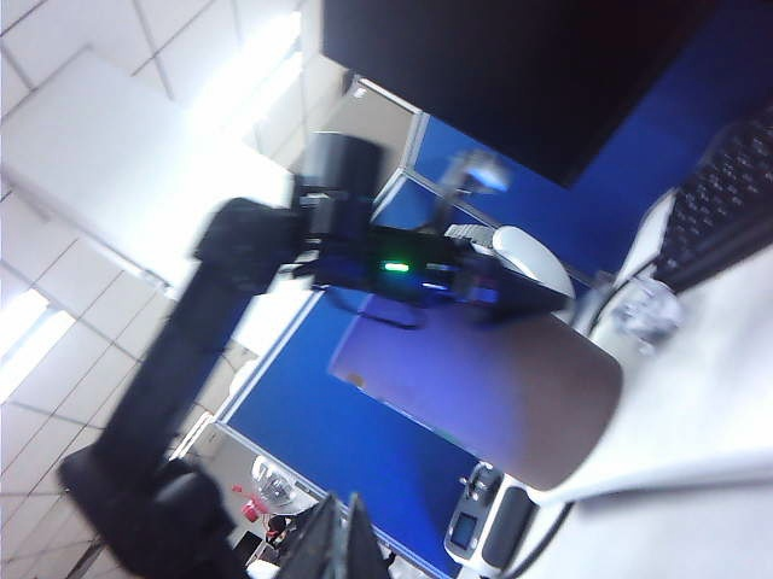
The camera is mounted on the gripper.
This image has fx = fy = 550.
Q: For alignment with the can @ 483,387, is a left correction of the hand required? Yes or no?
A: No.
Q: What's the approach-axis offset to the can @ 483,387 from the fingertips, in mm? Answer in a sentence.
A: Moving straight along its axis, the tool tip reaches the level of the can @ 483,387 after 334 mm.
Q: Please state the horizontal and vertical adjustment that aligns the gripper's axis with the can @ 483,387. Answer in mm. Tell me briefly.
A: Go 87 mm to the right and 271 mm down.
